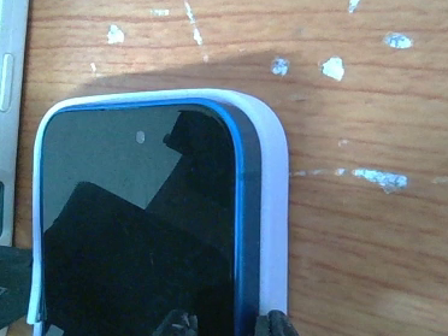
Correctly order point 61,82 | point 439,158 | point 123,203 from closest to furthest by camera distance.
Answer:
point 439,158 < point 123,203 < point 61,82

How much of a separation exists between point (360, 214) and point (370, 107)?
22 mm

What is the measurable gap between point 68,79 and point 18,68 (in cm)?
1.9

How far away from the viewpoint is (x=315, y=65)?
10.1 centimetres

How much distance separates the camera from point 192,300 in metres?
0.097

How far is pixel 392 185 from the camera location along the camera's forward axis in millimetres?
93

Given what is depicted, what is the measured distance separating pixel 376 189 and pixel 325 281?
23 mm

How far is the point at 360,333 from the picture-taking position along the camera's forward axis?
9.7 cm

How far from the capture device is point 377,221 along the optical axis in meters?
0.095

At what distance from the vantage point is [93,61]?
13.6 centimetres

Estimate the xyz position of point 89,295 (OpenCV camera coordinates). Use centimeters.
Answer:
(-3.4, 3.2, 11.8)

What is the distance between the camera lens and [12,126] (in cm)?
14.9

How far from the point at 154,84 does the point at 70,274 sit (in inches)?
2.15

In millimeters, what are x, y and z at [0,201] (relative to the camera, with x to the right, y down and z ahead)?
(-72, 11, 150)

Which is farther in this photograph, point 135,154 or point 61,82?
point 61,82

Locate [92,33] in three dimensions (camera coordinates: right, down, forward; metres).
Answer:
(-0.038, -0.039, 0.136)

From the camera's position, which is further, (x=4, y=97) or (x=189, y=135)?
(x=4, y=97)

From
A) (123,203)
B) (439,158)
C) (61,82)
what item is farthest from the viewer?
(61,82)

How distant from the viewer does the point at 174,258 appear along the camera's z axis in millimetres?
100

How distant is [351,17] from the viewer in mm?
97

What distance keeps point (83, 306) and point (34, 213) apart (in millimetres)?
31

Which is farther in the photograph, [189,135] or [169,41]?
[169,41]

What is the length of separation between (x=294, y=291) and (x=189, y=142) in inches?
1.60
